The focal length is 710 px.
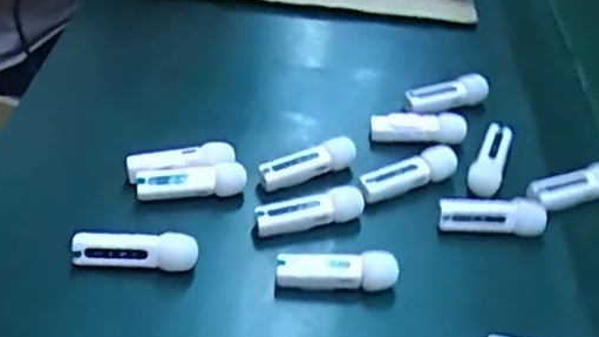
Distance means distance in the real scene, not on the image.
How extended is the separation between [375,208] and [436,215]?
0.038m

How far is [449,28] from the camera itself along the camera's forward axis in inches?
23.13

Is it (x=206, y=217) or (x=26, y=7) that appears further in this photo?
(x=26, y=7)

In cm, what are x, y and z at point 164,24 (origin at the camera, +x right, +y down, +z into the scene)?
(-11.4, -12.2, 59.7)

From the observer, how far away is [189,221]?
1.357 feet

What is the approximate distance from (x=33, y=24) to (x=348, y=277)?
46.7 centimetres

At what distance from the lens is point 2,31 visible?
2.258 feet

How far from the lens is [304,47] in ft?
1.874

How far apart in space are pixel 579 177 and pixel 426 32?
0.203 metres

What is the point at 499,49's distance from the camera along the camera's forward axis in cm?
56.1

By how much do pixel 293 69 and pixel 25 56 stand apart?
0.999ft

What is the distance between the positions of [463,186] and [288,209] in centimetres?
11.8

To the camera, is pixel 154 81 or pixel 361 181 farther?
pixel 154 81

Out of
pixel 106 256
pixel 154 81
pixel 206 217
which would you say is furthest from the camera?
pixel 154 81

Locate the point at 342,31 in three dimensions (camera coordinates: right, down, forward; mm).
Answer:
(37, -118, 606)

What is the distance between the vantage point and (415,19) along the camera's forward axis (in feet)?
1.940

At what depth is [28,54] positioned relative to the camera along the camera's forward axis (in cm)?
69.9

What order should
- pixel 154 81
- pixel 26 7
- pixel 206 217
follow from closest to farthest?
pixel 206 217 → pixel 154 81 → pixel 26 7

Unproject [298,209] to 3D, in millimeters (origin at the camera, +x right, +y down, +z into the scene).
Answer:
(-1, 23, 401)

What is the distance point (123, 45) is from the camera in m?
0.615

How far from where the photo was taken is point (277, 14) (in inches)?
23.12

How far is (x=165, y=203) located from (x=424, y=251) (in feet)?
0.515
